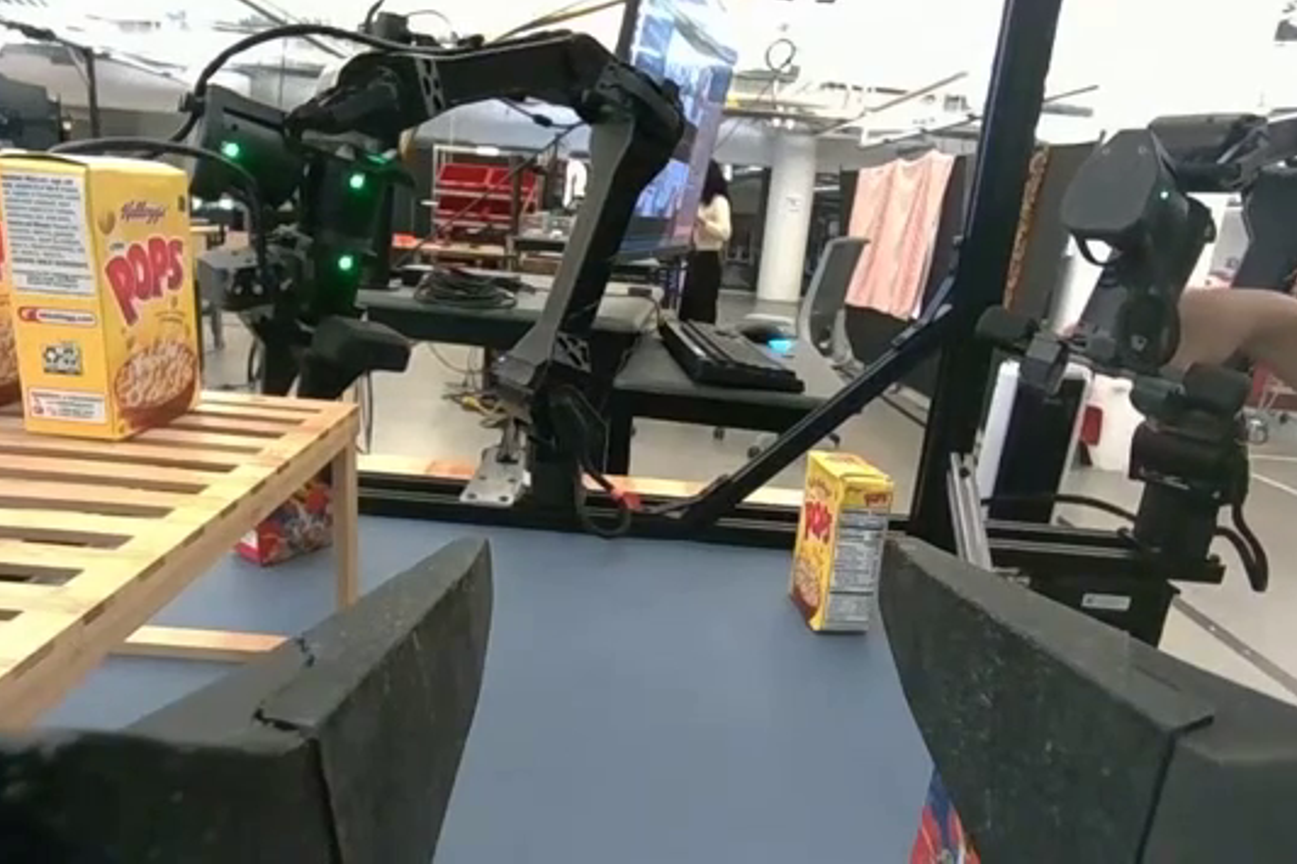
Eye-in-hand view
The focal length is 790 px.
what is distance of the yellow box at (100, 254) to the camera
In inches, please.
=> 13.2 inches
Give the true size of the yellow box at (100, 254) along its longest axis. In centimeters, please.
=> 12.0 centimeters
